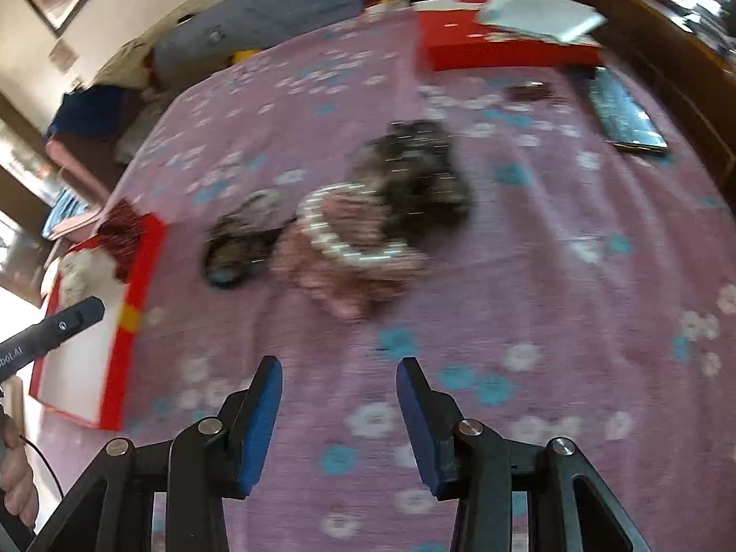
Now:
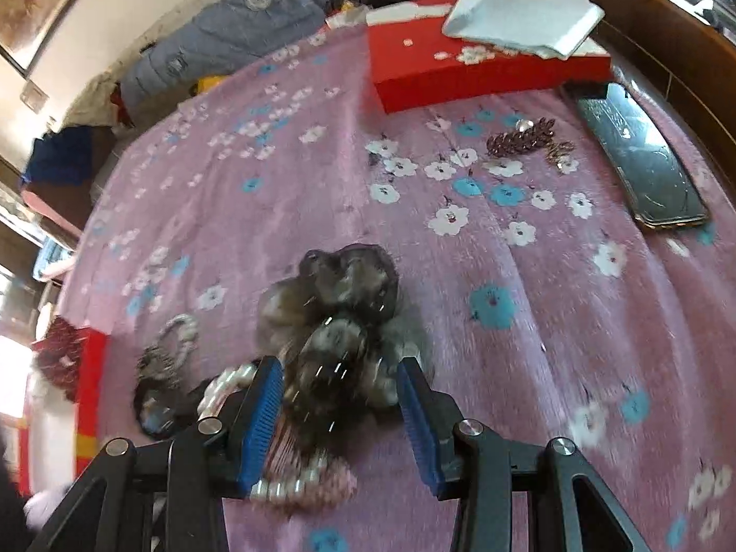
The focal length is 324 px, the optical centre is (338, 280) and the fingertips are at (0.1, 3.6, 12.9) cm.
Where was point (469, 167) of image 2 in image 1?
[493, 103]
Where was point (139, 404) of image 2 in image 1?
[207, 262]
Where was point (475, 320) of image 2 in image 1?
[500, 181]
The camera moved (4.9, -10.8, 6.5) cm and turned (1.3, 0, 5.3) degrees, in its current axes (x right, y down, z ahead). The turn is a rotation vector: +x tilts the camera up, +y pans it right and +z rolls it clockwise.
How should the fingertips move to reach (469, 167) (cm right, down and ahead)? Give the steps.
Same point in image 1: (493, 103)
Lens distortion: too large to triangulate
Depth by eye ≈ 20.8 cm
Right of the camera ≈ 9.4 cm
Down from the camera ≈ -8.1 cm
From the fingertips = (right, down, depth) - fingertips = (9.4, -8.1, 20.8) - (0.1, 3.6, 12.9) = (9.3, -11.7, 7.9) cm
If I closed now, would that point be between the fingertips? no
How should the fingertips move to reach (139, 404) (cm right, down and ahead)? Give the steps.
Same point in image 1: (207, 262)
Lens distortion: too large to triangulate
Depth by eye ≈ 22.6 cm
Right of the camera ≈ -17.1 cm
Down from the camera ≈ 10.6 cm
From the fingertips = (right, down, depth) - fingertips = (-17.1, 10.6, 22.6) - (0.1, 3.6, 12.9) = (-17.2, 7.0, 9.7) cm
If I closed now, would that point be between the fingertips? no
